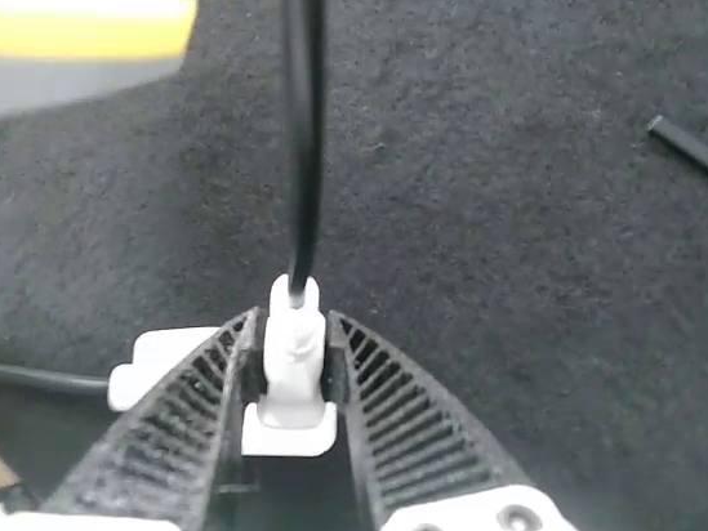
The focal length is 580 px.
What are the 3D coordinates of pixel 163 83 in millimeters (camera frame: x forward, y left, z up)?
(177, 58, 56)

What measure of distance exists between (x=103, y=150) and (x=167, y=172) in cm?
2.3

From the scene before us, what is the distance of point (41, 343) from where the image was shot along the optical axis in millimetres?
165

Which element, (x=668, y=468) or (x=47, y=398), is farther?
(x=47, y=398)

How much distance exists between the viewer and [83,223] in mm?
172

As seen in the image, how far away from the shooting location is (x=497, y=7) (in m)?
0.167

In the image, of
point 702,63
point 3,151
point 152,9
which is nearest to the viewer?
point 152,9

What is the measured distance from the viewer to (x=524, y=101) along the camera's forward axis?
160 millimetres

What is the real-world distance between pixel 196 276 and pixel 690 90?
14.1cm

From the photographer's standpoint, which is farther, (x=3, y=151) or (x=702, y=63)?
(x=3, y=151)

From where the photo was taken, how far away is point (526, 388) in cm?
14.5

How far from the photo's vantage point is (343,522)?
0.474 feet

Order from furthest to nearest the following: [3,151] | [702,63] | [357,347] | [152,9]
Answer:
[3,151], [702,63], [357,347], [152,9]

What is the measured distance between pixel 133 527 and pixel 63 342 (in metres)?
0.107

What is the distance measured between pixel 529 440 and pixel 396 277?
5.1 centimetres

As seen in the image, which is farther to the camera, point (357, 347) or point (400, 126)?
point (400, 126)

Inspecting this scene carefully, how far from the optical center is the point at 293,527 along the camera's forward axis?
0.146 meters

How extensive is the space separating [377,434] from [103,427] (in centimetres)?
9.7

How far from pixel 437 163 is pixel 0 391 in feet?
0.454

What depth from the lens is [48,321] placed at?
16.6 centimetres

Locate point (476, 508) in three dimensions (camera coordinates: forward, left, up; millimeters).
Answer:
(79, -16, -32)

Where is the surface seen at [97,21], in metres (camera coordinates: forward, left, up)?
(0.082, 0.036, 0.035)

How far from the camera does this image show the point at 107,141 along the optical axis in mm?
176
